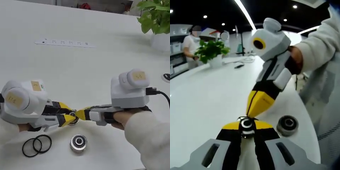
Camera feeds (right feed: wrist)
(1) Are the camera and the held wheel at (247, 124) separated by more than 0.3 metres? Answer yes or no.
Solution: no
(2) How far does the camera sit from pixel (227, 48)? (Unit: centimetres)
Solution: about 62.5 centimetres
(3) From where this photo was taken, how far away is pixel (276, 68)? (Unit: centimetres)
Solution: about 12.9 centimetres
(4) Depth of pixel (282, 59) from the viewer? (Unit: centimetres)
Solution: about 12.8 centimetres
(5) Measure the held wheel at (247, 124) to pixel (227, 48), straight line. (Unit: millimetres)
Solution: about 703 millimetres
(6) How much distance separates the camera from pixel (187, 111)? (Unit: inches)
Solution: about 5.6 inches
